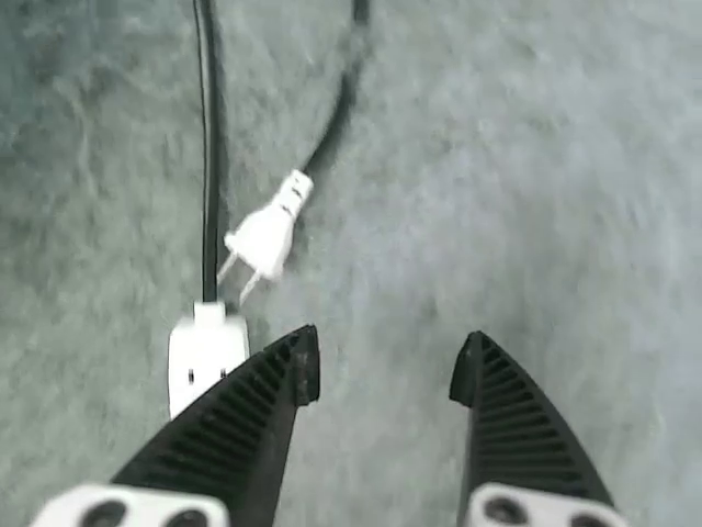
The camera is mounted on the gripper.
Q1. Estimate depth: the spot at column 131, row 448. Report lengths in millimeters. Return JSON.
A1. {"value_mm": 212}

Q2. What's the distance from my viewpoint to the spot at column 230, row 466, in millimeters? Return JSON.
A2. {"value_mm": 85}

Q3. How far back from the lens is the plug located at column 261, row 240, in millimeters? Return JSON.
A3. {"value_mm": 188}

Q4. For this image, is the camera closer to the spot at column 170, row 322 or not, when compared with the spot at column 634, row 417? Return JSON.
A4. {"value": true}

